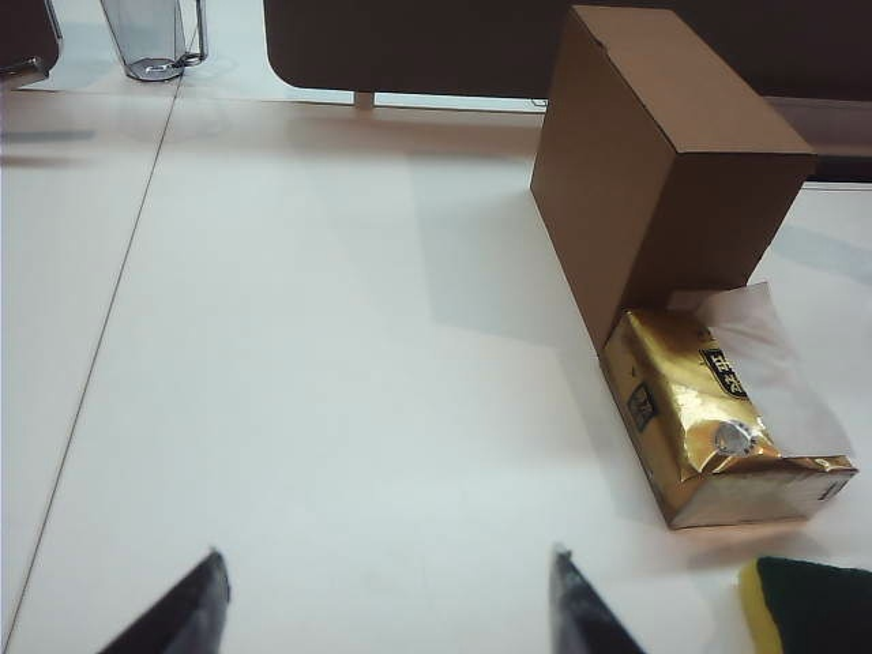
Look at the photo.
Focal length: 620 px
The in-plane displacement between the gripper axis and the sponge at <818, 605> amounts to 201mm right and 203mm down.
In the left-right direction, the tissue pack at <709, 424> is displaced from the claw by 159mm right.
Relative to my fingers, the cardboard box at <654, 151> is on my right.
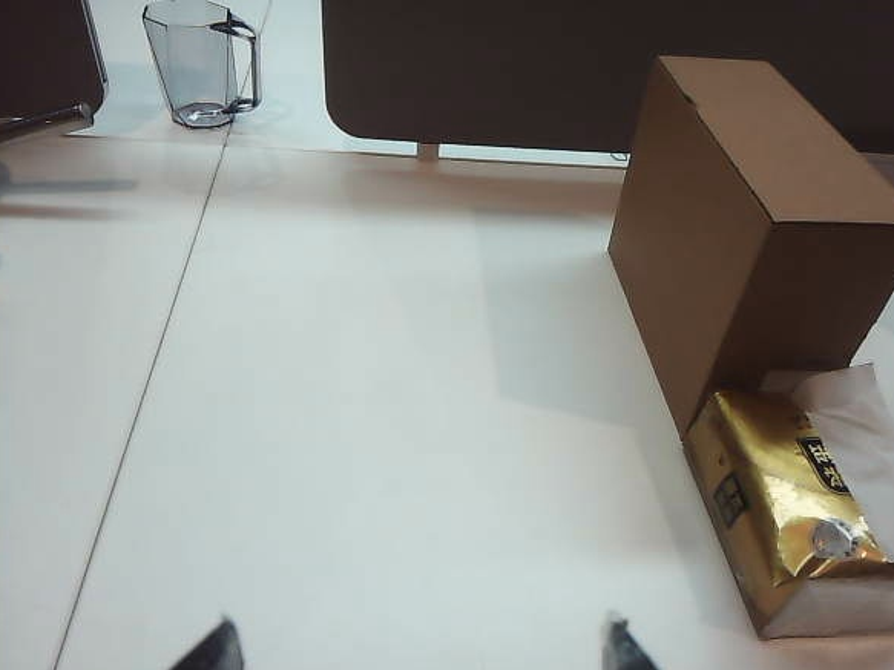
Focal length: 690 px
In the left-right direction, the box at <752, 230> is displaced from the claw by 152mm right.
